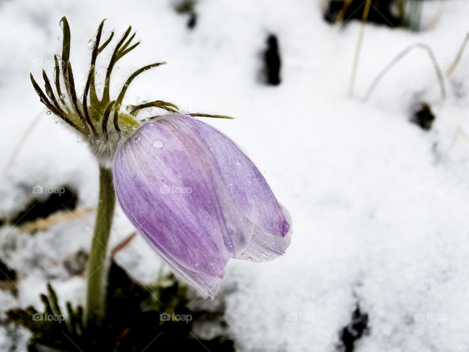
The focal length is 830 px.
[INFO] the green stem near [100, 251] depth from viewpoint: 20 centimetres
